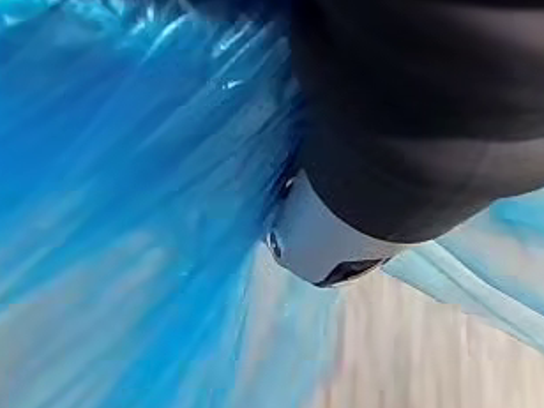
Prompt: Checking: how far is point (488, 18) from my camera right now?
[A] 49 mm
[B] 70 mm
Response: [B] 70 mm

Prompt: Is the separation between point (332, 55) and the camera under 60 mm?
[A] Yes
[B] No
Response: [B] No

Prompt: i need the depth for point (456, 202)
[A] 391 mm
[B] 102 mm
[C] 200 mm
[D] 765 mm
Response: [B] 102 mm

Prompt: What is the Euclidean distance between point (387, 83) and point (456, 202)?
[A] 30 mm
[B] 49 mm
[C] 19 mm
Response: [A] 30 mm

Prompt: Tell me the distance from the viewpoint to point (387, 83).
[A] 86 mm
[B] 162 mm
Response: [A] 86 mm

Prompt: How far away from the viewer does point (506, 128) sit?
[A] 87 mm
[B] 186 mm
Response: [A] 87 mm

